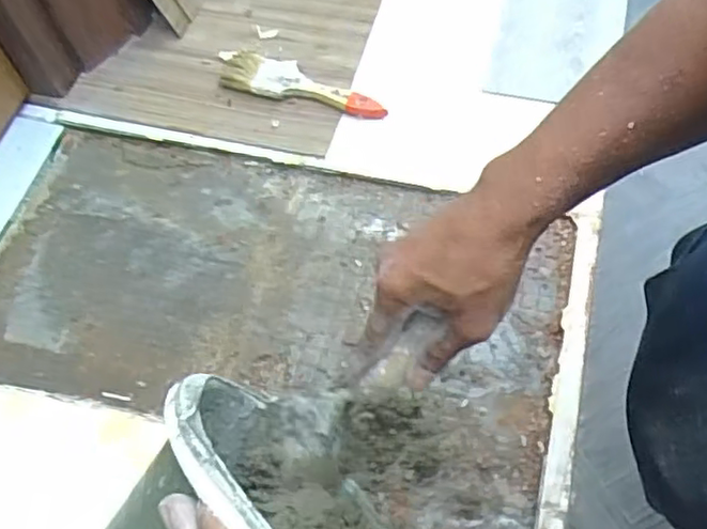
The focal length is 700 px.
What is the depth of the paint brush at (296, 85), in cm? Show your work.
Edge pixels: (221, 72), (386, 109)
True size across the line of sight ~ 20.0 cm
Apparent size = sqrt((386 - 221)**2 + (109 - 72)**2) = 169 px
Depth = focal length * true size / apparent size = 700 * 20.0 / 169 = 82.8 cm
